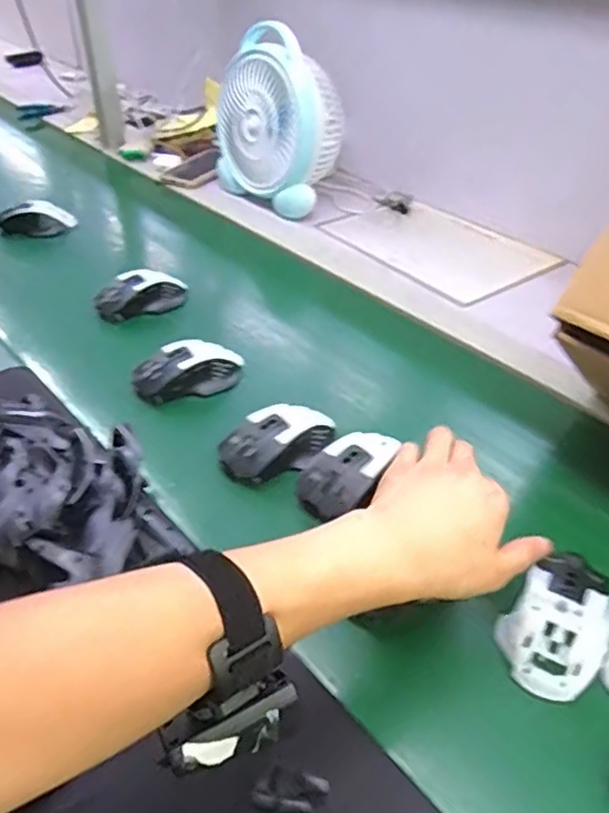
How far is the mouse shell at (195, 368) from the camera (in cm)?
67.0
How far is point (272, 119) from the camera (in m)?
0.938
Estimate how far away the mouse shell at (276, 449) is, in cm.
57.8
